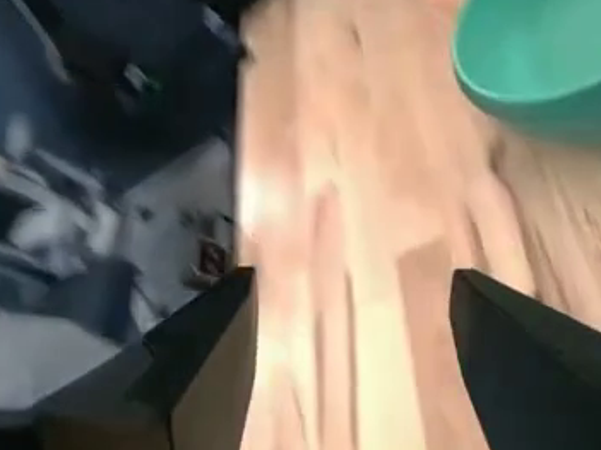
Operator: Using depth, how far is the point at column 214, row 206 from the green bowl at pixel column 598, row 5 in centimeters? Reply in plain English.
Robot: Taking depth into account, the point at column 214, row 206 and the green bowl at pixel column 598, row 5 are 39.8 cm apart.
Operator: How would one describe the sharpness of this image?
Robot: The image is noticeably blurred, with little fine detail visible.
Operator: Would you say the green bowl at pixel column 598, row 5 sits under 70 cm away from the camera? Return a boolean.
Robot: True
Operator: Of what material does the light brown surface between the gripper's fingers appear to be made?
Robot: Wood
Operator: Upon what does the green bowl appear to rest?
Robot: The green bowl appears to rest on the tabletop.
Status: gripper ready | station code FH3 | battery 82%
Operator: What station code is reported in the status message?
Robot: FH3
